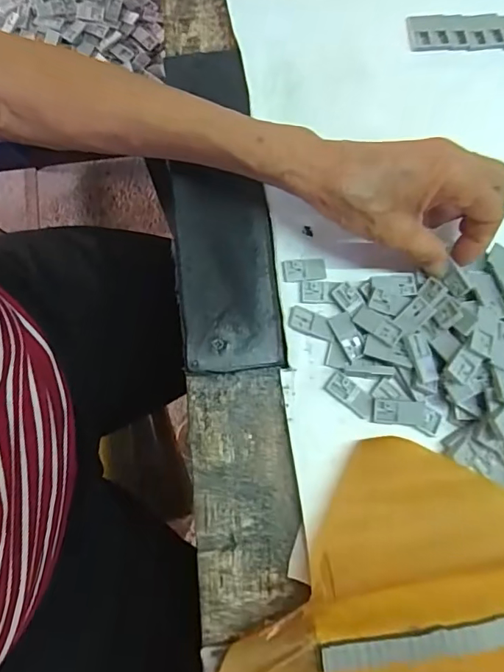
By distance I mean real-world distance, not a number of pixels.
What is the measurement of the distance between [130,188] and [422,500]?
3.006 feet

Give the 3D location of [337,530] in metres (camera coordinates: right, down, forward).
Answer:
(0.042, 0.095, 0.265)

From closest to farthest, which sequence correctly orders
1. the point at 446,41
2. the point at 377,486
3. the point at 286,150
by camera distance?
the point at 286,150 < the point at 377,486 < the point at 446,41

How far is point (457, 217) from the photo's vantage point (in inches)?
11.90

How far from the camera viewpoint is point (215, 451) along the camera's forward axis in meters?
0.30

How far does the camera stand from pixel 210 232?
11.90 inches

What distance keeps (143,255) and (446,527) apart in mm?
305

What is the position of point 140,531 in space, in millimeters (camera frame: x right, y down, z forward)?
(-97, 164, 444)

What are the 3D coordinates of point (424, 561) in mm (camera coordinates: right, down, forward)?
(86, 112, 272)

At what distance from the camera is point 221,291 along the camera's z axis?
11.66 inches

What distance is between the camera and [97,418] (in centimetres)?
46.5

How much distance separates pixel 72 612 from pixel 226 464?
19.9 centimetres

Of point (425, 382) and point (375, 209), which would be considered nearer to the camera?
point (375, 209)

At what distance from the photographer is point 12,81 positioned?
24.1 cm

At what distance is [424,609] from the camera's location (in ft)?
0.95

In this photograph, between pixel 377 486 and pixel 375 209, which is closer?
pixel 375 209

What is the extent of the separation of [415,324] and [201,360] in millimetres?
127

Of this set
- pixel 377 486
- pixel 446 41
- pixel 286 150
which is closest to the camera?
pixel 286 150

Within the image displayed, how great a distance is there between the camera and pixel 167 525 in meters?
0.45

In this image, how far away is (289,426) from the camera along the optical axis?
0.29 m

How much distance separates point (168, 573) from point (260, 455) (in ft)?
0.63

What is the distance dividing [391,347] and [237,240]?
0.365 ft

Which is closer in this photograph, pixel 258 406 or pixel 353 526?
pixel 353 526
